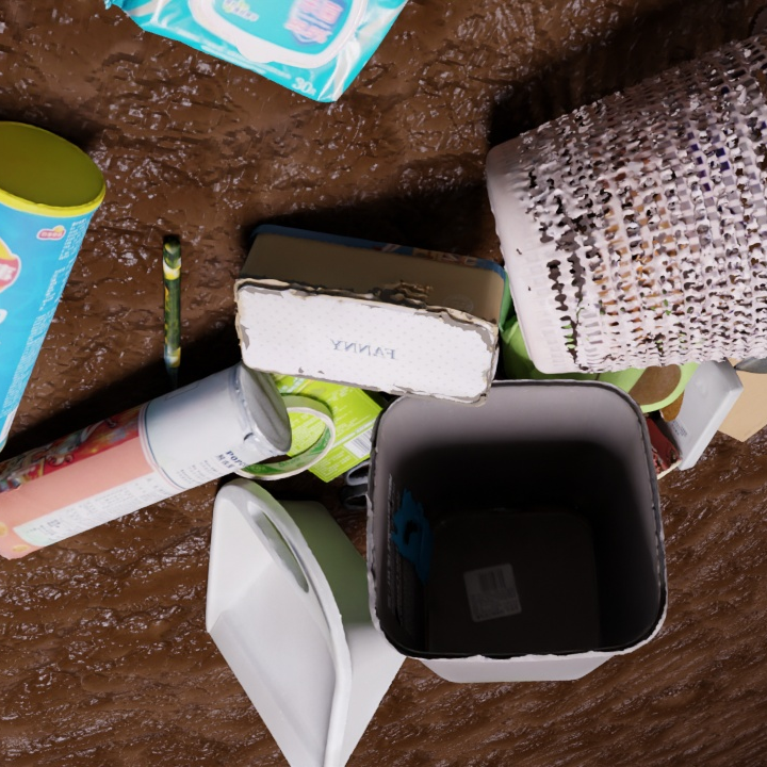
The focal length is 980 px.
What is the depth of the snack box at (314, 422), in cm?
76.3
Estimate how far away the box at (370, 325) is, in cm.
63.2
